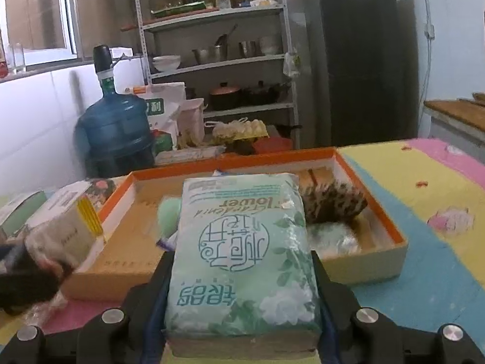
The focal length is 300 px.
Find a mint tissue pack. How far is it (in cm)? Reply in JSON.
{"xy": [243, 292], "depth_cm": 9.1}
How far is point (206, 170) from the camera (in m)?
0.42
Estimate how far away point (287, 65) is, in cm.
188.6
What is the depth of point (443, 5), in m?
1.30
